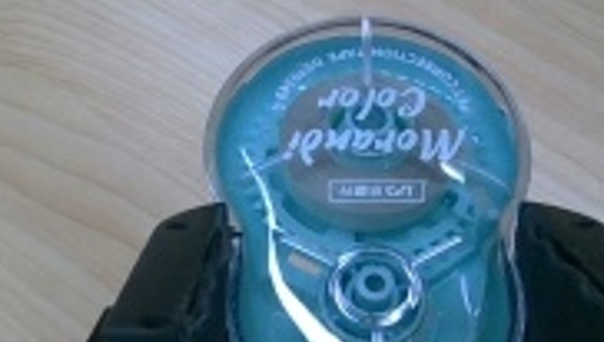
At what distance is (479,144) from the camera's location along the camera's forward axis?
0.299 ft

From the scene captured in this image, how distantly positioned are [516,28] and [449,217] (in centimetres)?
21.2

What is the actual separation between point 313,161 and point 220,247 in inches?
0.61

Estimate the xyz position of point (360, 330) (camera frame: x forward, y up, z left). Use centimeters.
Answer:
(8.4, -1.9, -0.7)

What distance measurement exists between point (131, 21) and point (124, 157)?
6.1 cm

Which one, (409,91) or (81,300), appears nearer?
(409,91)

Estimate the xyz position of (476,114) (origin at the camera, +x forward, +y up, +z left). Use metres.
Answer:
(0.092, 0.007, -0.022)

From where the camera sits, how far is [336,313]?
8.5 centimetres

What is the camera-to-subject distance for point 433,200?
8.8 centimetres

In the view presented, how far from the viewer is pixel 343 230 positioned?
0.286ft

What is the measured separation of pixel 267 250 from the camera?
3.48 inches

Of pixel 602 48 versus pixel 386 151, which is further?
pixel 602 48

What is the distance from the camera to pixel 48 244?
0.251m

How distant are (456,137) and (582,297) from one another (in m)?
0.025

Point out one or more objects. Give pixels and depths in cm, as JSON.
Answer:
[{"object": "teal correction tape dispenser", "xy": [363, 257], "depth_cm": 8.6}]

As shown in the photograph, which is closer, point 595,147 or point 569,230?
point 569,230

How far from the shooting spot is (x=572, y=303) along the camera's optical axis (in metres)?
0.078

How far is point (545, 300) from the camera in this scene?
0.084 metres
